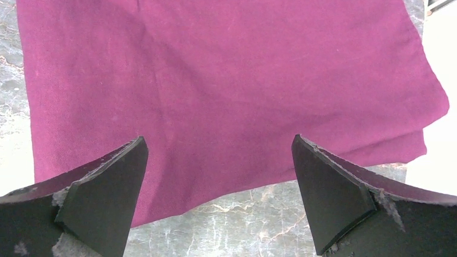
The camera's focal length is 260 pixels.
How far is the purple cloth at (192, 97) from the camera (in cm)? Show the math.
Real size ~ 38.7 cm
Opposite edges: (28, 97), (446, 97)
Size in the image = 446 - 28 = 418 px
Depth = focal length * real size / size in the image = 260 * 38.7 / 418 = 24.1 cm
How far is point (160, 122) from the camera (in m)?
0.20
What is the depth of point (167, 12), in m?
0.24
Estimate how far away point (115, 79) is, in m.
0.21
